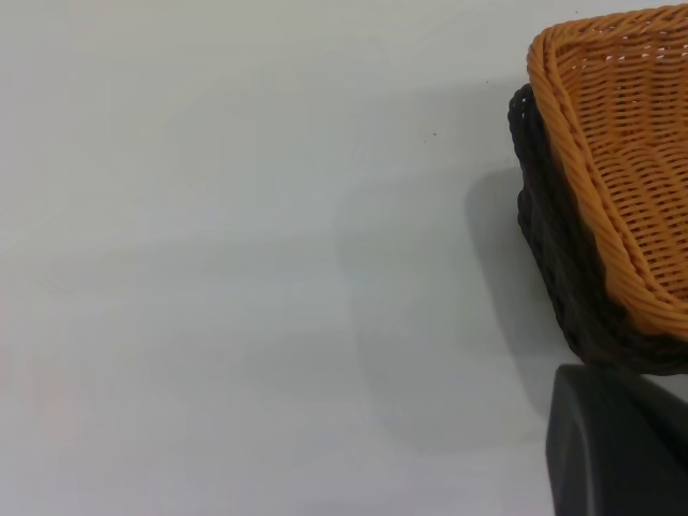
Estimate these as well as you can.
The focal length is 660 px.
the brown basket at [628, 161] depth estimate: 43.4 centimeters
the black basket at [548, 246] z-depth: 39.8 centimeters
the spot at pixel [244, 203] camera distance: 49.1 centimeters
